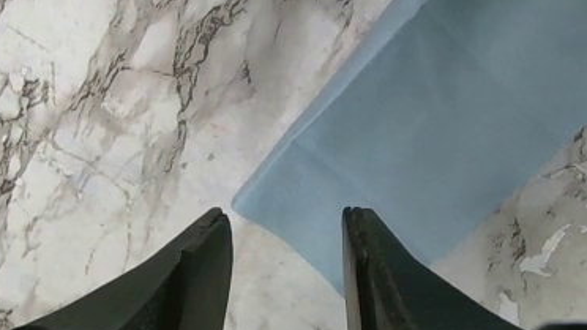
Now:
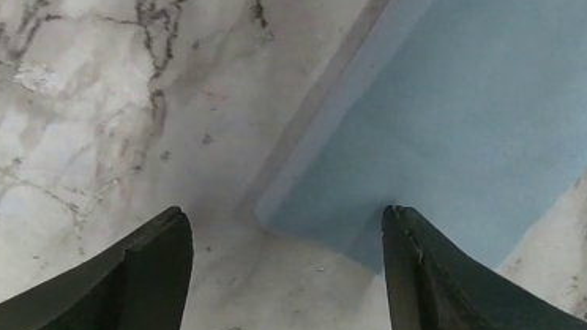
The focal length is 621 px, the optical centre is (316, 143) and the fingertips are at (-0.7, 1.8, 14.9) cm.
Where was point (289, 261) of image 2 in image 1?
[261, 253]
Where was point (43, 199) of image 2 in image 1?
[110, 186]
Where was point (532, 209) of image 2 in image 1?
[444, 242]
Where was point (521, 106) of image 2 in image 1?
[431, 158]
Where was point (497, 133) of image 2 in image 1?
[413, 177]
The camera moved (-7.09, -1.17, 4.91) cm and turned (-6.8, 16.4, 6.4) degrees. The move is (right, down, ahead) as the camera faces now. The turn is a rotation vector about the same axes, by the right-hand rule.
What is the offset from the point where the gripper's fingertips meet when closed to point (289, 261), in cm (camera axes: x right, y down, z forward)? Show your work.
Same point in image 1: (261, 253)
Lens distortion: small
Without the rotation = (261, 253) rotated by (6.8, -16.4, -6.4) degrees = (84, 199)
Disparity in x = 84 − 289 = -205 px
Pixels from centre = 84 − 316 = -232 px
Depth = (focal length × move right − pixels from centre × move ahead) ÷ disparity = (621 × (-7.09) − (-232) × 4.91) ÷ (-205) = (-4402.89 − (-1139.12)) ÷ (-205) = -3263.77 ÷ (-205) = 15.9 cm
Right of the camera = (x − centre x) × depth ÷ focal length = (289 − 316) × 15.9 ÷ 621 = -0.7 cm
Down from the camera = (y − centre y) × depth ÷ focal length = (261 − 143) × 15.9 ÷ 621 = 3.0 cm
From the fingertips = (right, down, depth) − fingertips = (-0.7, 3.0, 15.9) − (-0.7, 1.8, 14.9) = (0.0, 1.2, 1.0) cm
Between the fingers? maybe
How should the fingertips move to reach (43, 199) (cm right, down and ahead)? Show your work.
Same point in image 1: (110, 186)
Lens distortion: small
Without the rotation = (110, 186) rotated by (6.8, -16.4, -6.4) degrees = (-110, 150)
Disparity in x = -110 − 43 = -153 px
Pixels from centre = -110 − 316 = -426 px
Depth = (focal length × move right − pixels from centre × move ahead) ÷ disparity = (621 × (-7.09) − (-426) × 4.91) ÷ (-153) = (-4402.89 − (-2091.66)) ÷ (-153) = -2311.23 ÷ (-153) = 15.1 cm
Right of the camera = (x − centre x) × depth ÷ focal length = (43 − 316) × 15.1 ÷ 621 = -6.6 cm
Down from the camera = (y − centre y) × depth ÷ focal length = (199 − 143) × 15.1 ÷ 621 = 1.4 cm
From the fingertips = (right, down, depth) − fingertips = (-6.6, 1.4, 15.1) − (-0.7, 1.8, 14.9) = (-5.9, -0.4, 0.2) cm
Between the fingers? no
